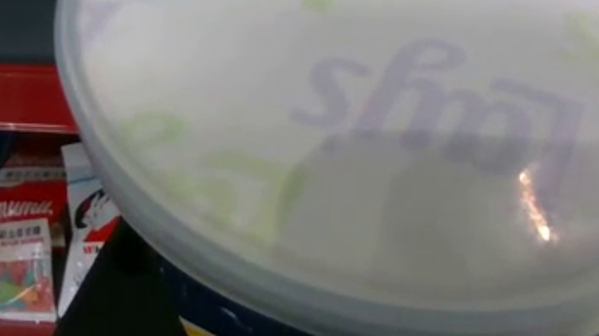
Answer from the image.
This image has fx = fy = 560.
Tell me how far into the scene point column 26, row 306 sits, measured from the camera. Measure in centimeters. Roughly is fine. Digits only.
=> 65
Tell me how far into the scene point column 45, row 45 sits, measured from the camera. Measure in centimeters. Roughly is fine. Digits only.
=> 31
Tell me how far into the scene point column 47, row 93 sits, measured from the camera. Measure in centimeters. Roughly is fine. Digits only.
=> 31
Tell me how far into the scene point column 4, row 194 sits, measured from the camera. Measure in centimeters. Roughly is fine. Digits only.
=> 70
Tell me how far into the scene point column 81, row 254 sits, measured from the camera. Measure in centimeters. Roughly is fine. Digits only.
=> 67
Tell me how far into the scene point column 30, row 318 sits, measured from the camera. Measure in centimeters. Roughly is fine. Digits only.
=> 65
